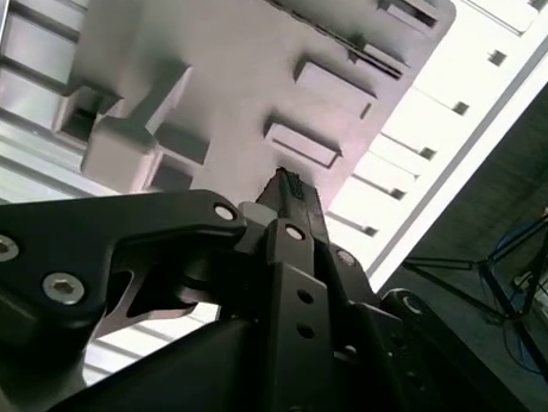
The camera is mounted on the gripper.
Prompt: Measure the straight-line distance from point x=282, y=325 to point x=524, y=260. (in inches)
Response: about 58.0 in

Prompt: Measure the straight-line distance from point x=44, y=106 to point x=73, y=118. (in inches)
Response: about 1.7 in

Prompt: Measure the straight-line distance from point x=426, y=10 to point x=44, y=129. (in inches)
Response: about 11.1 in

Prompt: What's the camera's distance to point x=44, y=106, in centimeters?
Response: about 35.0 cm

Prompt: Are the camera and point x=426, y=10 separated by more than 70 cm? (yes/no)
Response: no

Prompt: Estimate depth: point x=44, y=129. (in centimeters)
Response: about 35.8 cm

